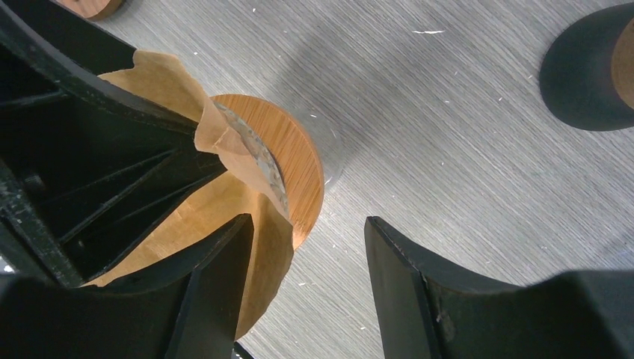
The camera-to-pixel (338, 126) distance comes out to 30.6cm.
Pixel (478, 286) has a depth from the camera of 6.8cm.
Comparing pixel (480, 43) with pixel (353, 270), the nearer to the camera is pixel (480, 43).
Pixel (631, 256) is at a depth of 27.4cm.
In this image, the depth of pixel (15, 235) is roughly 7.7cm.
